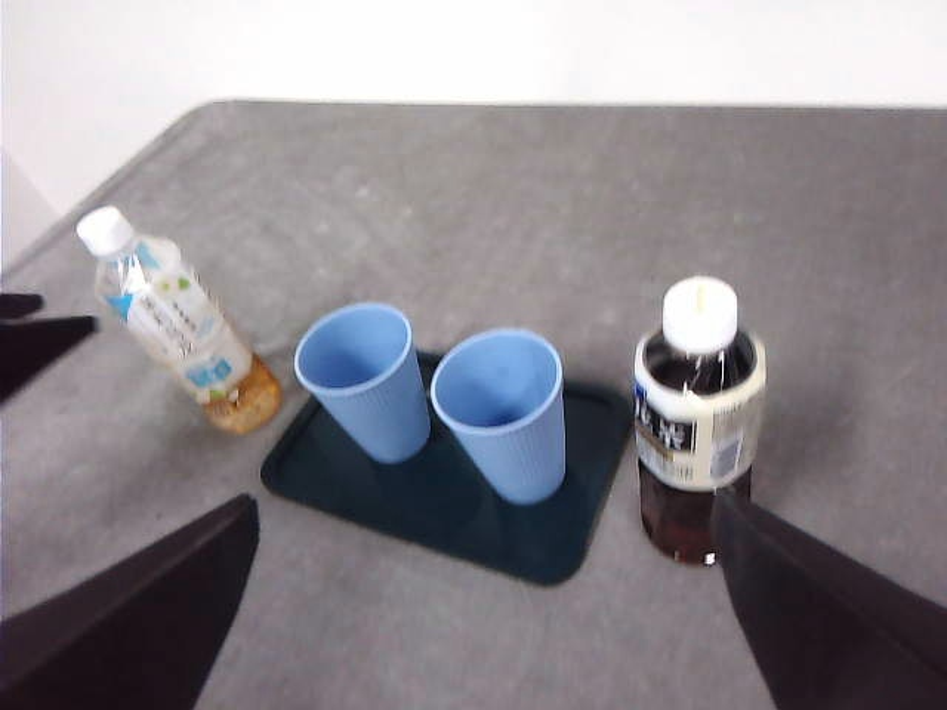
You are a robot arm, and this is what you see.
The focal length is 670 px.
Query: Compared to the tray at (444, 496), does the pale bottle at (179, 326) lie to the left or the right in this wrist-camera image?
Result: Left.
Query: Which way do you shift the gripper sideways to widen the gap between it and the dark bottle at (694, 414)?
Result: Left.
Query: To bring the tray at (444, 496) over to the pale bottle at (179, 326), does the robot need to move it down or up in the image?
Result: Up.
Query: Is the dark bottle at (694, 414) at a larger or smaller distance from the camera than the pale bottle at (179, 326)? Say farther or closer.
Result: Closer.
